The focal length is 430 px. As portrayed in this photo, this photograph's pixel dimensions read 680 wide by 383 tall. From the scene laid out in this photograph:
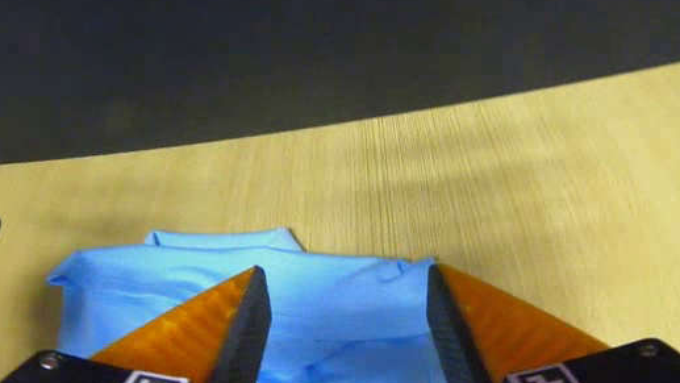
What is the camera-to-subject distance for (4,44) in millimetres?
261

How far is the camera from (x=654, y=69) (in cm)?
34.5

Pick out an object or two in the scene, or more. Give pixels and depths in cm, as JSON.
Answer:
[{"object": "bench", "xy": [571, 204], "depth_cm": 29.9}]

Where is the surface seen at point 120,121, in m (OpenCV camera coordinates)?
(-0.227, -0.071, 0.388)

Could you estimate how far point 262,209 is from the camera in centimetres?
38.0

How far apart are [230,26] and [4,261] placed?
0.439 metres

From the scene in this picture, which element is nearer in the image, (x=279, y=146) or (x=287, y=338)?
(x=287, y=338)

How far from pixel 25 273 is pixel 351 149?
0.407 meters

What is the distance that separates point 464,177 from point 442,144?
0.047m

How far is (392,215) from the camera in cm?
34.3

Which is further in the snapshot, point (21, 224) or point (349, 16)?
point (21, 224)

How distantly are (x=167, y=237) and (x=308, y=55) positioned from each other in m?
0.233

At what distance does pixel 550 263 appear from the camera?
27.7 cm

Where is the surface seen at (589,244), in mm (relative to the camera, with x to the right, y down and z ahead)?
(183, 55, 275)

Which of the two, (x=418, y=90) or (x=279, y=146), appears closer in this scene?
(x=418, y=90)

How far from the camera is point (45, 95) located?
339 millimetres

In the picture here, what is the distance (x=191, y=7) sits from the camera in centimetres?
24.5

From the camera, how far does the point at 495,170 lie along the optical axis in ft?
1.120
